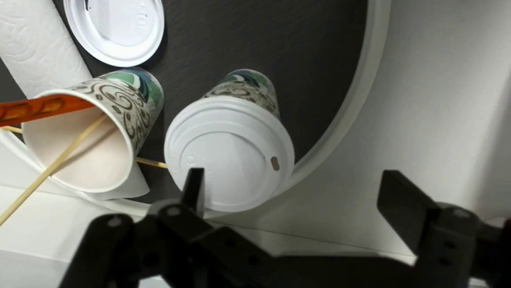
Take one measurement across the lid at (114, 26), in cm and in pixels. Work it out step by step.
True size ≈ 8.8 cm
Edge pixels: (70, 26), (164, 26)
Apparent size = 164 - 70 = 94 px
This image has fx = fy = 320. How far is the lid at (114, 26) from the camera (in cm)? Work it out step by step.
Distance from the camera = focal length * true size / apparent size = 320 * 8.8 / 94 = 30.0 cm
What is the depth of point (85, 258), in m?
0.09
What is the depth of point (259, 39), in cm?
29.5
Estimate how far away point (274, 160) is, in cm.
20.8
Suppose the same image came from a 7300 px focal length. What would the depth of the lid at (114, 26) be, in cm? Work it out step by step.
Distance from the camera = focal length * true size / apparent size = 7300 * 8.8 / 94 = 683.4 cm
